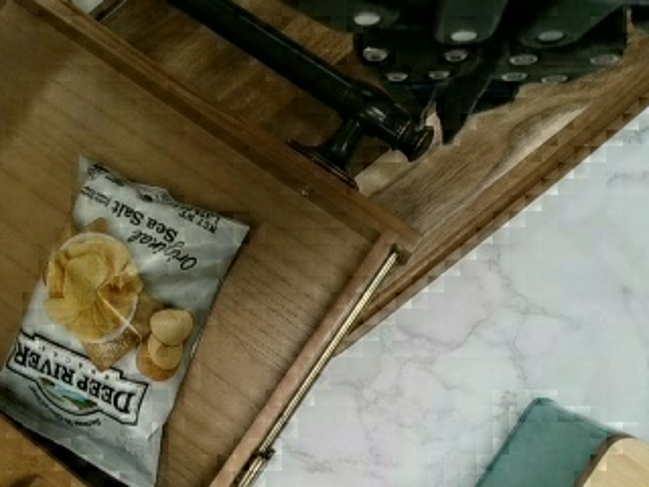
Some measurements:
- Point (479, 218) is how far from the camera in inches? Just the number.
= 17.0
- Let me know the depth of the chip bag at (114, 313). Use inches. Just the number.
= 15.1
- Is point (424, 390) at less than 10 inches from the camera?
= no
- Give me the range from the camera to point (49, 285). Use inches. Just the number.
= 15.7
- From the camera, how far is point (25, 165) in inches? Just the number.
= 17.5
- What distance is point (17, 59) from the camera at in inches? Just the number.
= 17.8
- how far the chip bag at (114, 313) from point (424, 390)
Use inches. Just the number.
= 8.5
